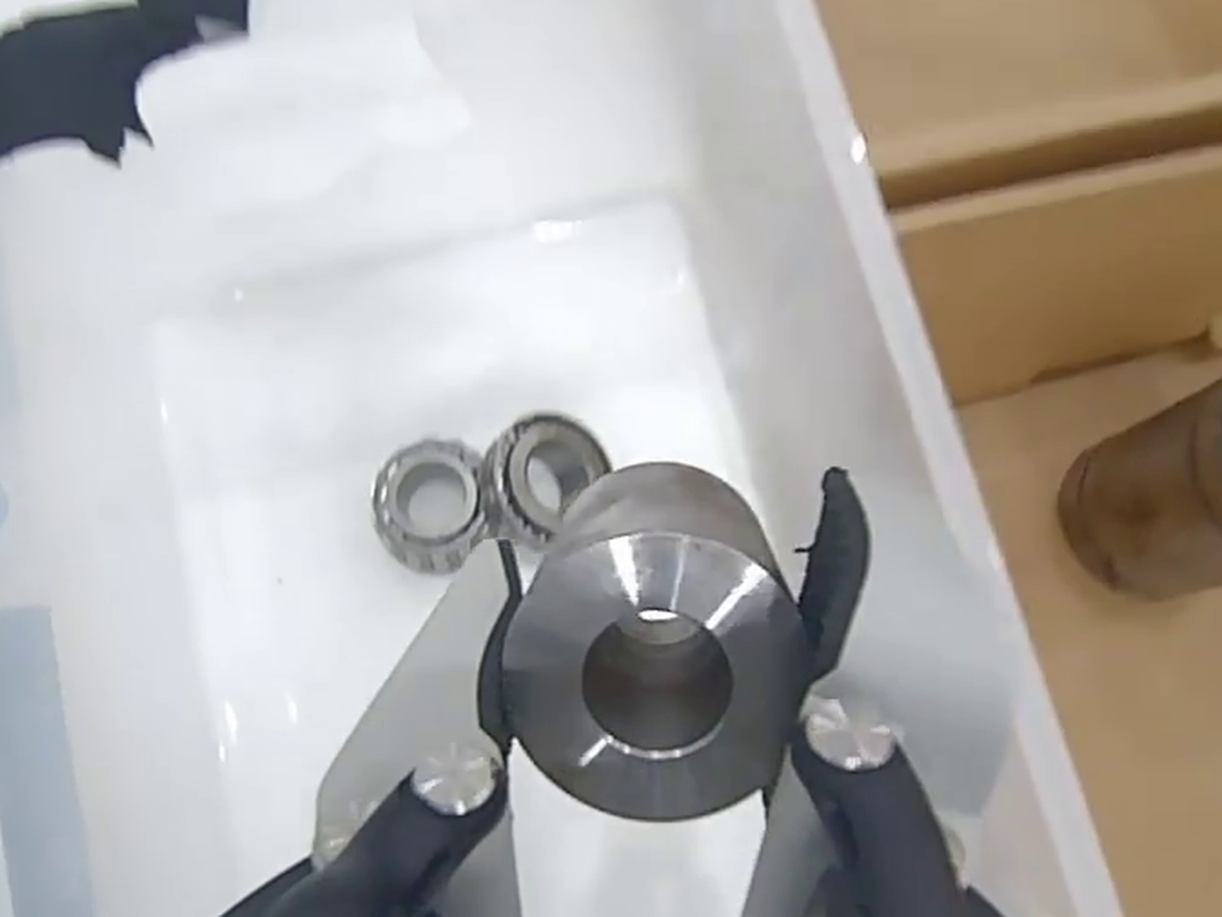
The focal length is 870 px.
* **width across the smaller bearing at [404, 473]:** 30 millimeters
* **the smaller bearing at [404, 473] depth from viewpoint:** 243 millimeters
